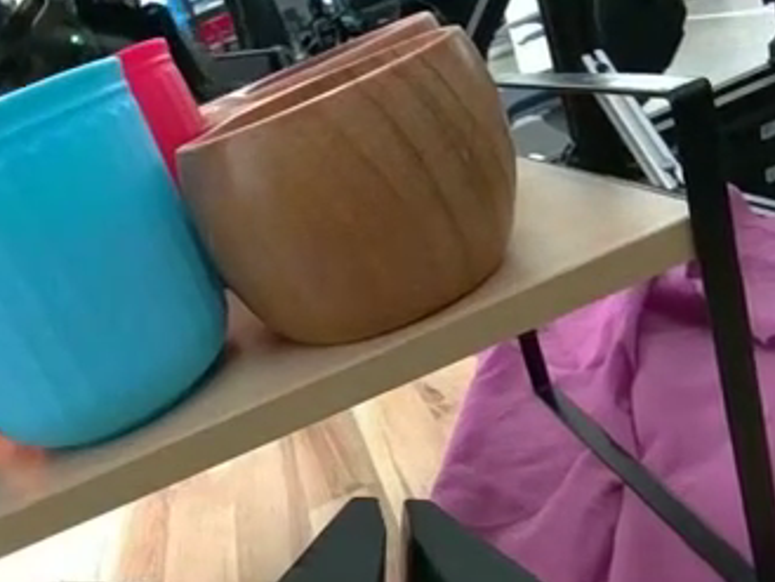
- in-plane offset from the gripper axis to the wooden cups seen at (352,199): left by 0.6 cm; up by 3.9 cm
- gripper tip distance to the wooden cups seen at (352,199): 10.3 cm
